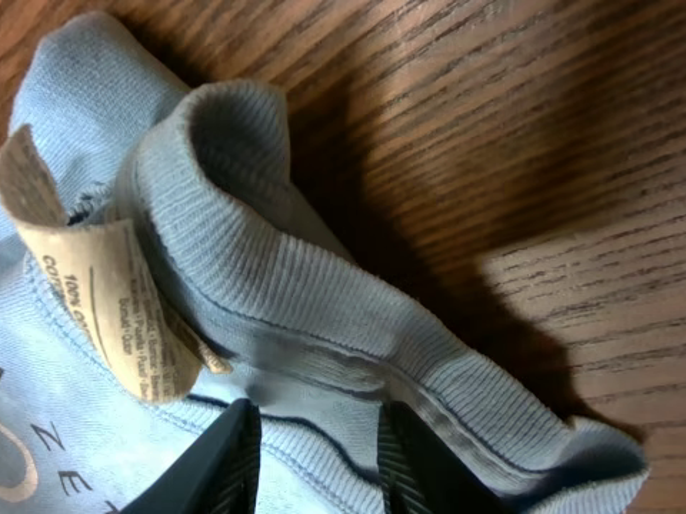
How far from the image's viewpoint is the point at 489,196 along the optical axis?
0.307 ft

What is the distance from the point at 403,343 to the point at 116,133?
0.076m

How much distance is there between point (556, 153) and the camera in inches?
3.36

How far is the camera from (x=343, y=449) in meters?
0.114

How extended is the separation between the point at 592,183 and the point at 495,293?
1.22 inches

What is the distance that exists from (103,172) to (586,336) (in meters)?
0.112

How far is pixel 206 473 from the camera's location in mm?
62

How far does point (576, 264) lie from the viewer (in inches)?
3.76

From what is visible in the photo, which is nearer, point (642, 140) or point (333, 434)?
point (642, 140)

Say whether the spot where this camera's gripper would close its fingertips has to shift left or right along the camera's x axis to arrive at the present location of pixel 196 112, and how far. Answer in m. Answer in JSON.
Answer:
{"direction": "left", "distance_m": 0.019}

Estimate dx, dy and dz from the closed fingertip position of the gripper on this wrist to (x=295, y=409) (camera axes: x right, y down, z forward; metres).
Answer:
(-0.006, 0.002, 0.014)

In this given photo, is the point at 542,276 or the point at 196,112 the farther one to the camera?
the point at 542,276

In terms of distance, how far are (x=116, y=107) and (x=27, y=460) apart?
0.430 feet

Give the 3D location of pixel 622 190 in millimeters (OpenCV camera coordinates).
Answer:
(50, -12, 85)

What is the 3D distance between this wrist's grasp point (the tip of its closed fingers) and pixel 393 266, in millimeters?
40

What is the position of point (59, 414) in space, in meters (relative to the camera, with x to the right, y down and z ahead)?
(-0.085, 0.048, 0.134)

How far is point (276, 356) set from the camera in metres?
0.098

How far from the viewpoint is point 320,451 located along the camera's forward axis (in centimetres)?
11.3

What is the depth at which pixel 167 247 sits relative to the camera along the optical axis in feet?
0.260

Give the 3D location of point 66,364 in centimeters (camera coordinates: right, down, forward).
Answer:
(-7.5, 2.9, 12.0)

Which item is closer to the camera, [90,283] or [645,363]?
[90,283]

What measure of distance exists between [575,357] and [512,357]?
13mm

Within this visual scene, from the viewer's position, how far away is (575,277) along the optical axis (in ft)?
0.319

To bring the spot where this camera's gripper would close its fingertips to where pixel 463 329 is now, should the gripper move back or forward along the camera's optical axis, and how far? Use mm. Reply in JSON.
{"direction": "forward", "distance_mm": 19}

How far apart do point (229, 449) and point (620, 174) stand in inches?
3.21
